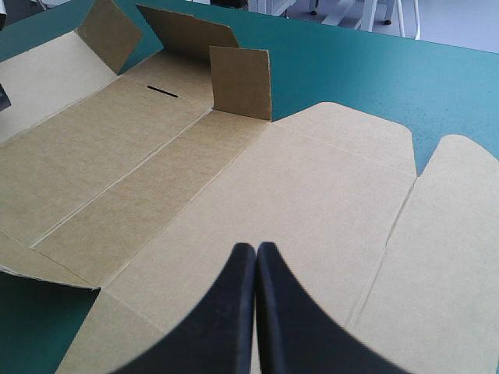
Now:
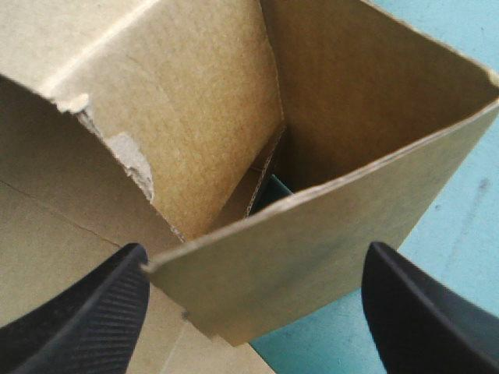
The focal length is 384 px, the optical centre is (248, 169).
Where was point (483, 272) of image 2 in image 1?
[477, 228]
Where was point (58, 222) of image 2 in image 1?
[174, 192]
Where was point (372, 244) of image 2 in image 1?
on the gripper
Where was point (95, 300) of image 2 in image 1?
on the gripper
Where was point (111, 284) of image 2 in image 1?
on the gripper
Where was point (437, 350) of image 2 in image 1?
on the gripper
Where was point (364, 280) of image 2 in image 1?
on the gripper
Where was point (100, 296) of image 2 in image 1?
on the gripper
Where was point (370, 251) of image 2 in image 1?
on the gripper
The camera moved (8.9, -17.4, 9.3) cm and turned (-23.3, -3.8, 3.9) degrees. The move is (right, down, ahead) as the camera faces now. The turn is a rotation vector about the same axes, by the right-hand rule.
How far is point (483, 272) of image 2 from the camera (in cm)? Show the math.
Same point in image 1: (477, 228)
Lens distortion: small
Without the rotation = (477, 228) rotated by (23.3, 3.8, -3.9) degrees = (519, 50)
Shift in y = 50 - 272 = -222 px
Pixels from centre = 50 - 169 = -119 px
Depth = (focal length · move down - pixels from centre · move ahead) / shift = (384 · (-17.4) - (-119) · 9.3) / (-222) = (-6681.6 - (-1106.7)) / (-222) = -5574.9 / (-222) = 25.1 cm
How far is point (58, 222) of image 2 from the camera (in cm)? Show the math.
Same point in image 1: (174, 192)
Lens distortion: small
Without the rotation = (174, 192) rotated by (23.3, 3.8, -3.9) degrees = (193, 35)
Shift in y = 35 - 222 = -187 px
Pixels from centre = 35 - 169 = -134 px
Depth = (focal length · move down - pixels from centre · move ahead) / shift = (384 · (-17.4) - (-134) · 9.3) / (-187) = (-6681.6 - (-1246.2)) / (-187) = -5435.4 / (-187) = 29.1 cm
